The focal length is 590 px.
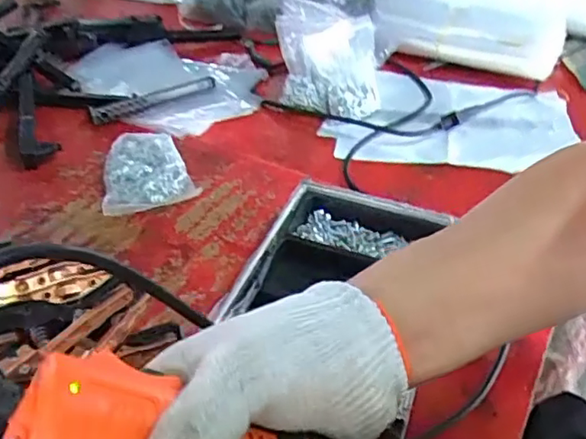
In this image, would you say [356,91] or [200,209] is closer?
[200,209]

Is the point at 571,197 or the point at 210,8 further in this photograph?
the point at 210,8

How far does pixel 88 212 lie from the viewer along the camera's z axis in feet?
1.939

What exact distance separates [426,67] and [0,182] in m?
0.602

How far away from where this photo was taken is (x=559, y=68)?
0.839 m

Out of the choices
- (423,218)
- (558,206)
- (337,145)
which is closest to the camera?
(558,206)

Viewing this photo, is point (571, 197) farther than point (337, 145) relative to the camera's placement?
No

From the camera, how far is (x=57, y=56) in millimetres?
794

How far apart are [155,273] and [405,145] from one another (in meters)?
0.348

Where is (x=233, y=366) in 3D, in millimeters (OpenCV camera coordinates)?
(-21, 53, 210)

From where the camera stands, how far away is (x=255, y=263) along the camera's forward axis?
0.488 metres

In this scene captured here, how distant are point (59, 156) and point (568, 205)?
529 mm

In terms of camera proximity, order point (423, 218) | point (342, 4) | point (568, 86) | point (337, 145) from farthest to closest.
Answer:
point (342, 4) → point (568, 86) → point (337, 145) → point (423, 218)

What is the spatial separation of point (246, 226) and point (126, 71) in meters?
0.332

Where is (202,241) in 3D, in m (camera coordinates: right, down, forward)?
(-0.086, 0.021, 0.563)

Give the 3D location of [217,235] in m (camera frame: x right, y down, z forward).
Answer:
(-0.073, 0.015, 0.571)

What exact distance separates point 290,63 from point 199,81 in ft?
0.457

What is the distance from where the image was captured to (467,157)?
0.699 meters

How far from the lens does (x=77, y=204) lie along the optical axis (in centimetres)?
59.8

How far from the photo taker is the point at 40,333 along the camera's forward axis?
0.396 m

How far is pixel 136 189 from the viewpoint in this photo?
600 millimetres

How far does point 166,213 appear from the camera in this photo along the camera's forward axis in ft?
1.929

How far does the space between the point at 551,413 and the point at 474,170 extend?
0.968 feet
